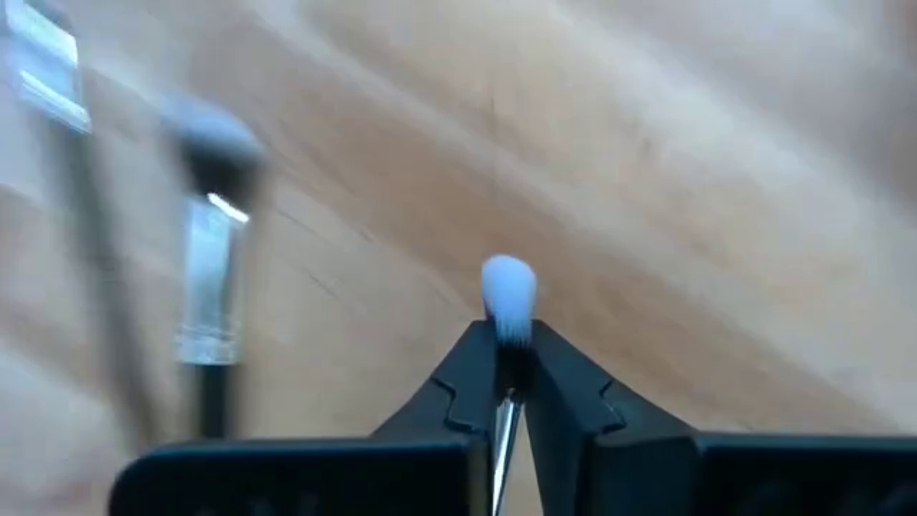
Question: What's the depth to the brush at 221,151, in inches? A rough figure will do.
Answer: 5 in

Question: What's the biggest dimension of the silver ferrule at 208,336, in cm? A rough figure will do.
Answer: 5 cm

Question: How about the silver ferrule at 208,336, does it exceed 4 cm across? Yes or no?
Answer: no

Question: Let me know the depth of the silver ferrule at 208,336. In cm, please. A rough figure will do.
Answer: 14 cm

